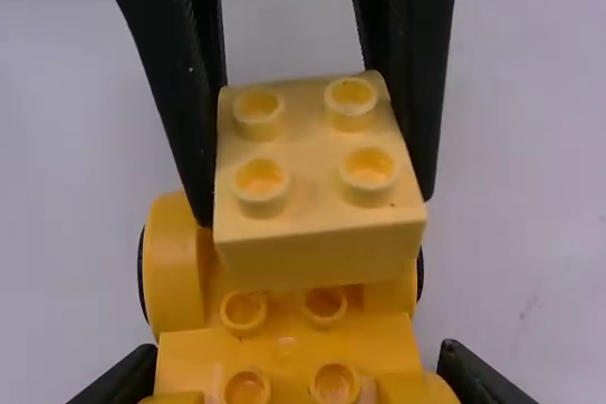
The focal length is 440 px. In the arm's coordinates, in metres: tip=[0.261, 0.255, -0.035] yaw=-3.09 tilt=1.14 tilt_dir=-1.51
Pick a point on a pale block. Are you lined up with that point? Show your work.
Pale block: at (311, 180)
Where the gripper would land if lowered vertically: (299, 367)
Offset right in the image ≈ 0.003 m
Offset up in the image ≈ 0.015 m
Image right, in the arm's axes = (cos(yaw), sin(yaw)) = (cos(-3.09), sin(-3.09)) = (-0.999, -0.052)
Image up, in the arm's axes = (-sin(yaw), cos(yaw)) = (0.052, -0.999)
Move = offset right · image right + offset up · image up = 0.003 · (-0.999, -0.052) + 0.015 · (0.052, -0.999) = (-0.002, -0.015) m
Goal = tip + move = (0.261, 0.255) + (-0.002, -0.015) = (0.259, 0.240) m
Length of the move = √((-0.002)² + (-0.015)²) = 0.015 m
Lined up (within 0.02 m)? 0.015 < 0.02, so yes
